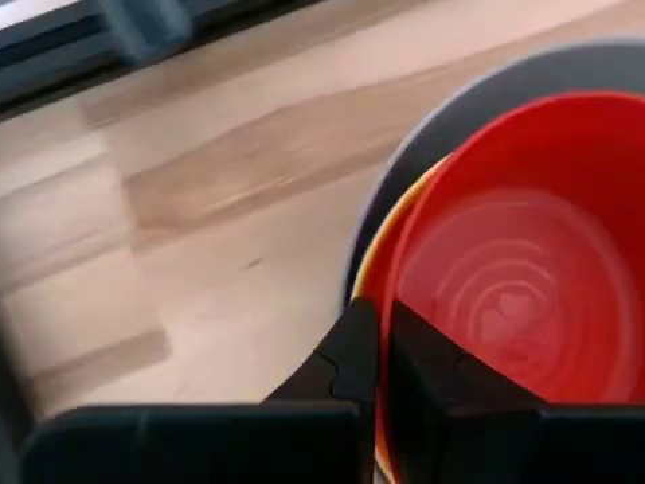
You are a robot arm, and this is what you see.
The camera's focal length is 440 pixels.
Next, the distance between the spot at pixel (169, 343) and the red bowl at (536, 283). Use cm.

13 cm

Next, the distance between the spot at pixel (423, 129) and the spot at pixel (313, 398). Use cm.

13 cm

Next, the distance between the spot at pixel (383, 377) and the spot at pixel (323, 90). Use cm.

12 cm

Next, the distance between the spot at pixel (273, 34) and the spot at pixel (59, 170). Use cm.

10 cm

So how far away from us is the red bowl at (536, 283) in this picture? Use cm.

13 cm

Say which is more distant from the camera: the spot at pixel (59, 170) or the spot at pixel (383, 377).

the spot at pixel (59, 170)

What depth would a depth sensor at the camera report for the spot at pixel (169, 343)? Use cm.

17 cm

